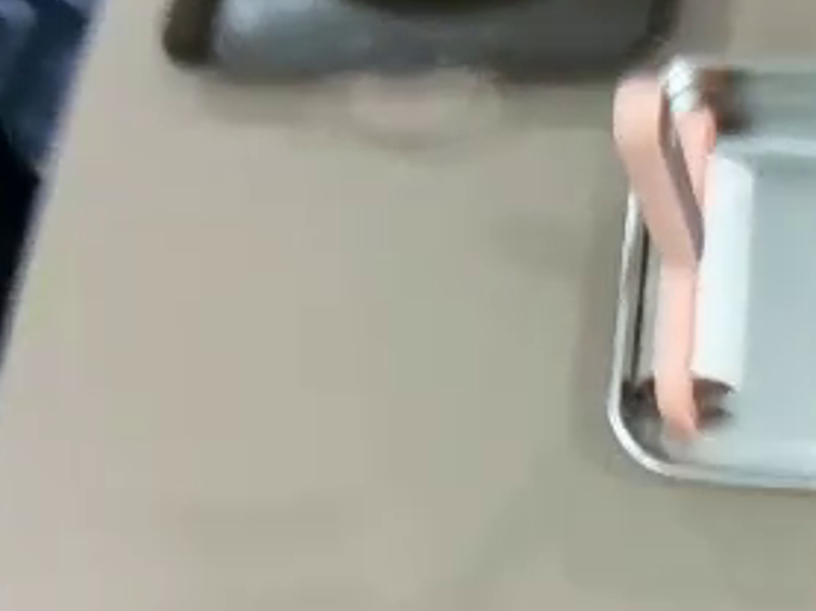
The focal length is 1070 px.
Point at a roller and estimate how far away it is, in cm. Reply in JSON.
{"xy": [688, 189], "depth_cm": 36.5}
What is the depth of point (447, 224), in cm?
51.6
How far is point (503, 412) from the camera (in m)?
0.486
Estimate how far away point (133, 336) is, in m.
0.537
